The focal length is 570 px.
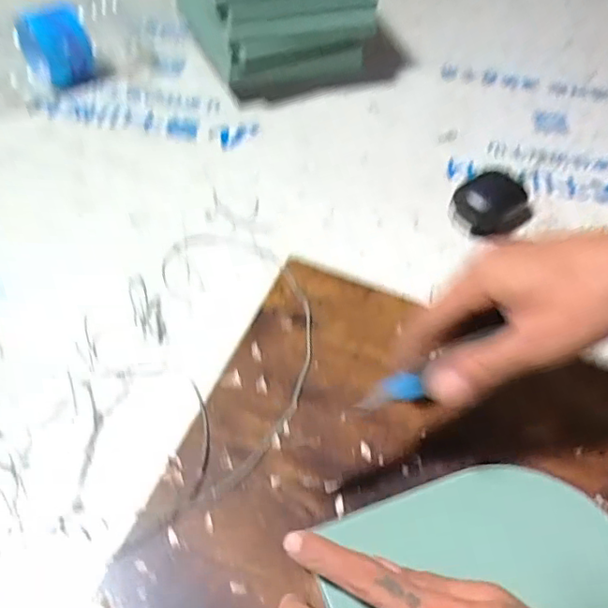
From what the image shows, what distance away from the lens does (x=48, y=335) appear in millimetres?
393

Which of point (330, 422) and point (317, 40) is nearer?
point (330, 422)

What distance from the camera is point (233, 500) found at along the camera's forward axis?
1.106 feet

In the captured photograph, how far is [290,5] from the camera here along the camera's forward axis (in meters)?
0.529

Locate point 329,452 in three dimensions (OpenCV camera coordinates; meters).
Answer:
(0.016, 0.095, 0.361)

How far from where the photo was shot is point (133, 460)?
351 mm

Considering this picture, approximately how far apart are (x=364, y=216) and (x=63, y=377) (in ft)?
0.891

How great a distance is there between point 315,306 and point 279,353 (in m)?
0.051

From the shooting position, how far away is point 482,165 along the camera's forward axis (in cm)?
56.5

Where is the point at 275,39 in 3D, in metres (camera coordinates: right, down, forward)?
(-0.026, -0.243, 0.540)

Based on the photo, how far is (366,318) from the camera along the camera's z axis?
42.7 centimetres

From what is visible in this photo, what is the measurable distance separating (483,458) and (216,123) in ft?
1.254

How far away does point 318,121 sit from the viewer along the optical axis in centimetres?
56.7

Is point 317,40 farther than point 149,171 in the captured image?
Yes

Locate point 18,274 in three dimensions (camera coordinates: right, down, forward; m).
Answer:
(-0.217, -0.022, 0.430)

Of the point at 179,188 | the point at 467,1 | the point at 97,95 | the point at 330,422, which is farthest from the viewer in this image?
the point at 467,1

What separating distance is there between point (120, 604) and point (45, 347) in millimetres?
178

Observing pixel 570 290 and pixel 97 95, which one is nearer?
pixel 570 290

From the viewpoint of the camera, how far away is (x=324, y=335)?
412 mm

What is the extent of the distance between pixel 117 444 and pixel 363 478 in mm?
156

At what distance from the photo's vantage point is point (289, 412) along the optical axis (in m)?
0.373

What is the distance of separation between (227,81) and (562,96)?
0.361 meters

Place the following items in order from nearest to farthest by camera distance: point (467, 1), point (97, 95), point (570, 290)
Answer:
point (570, 290)
point (97, 95)
point (467, 1)
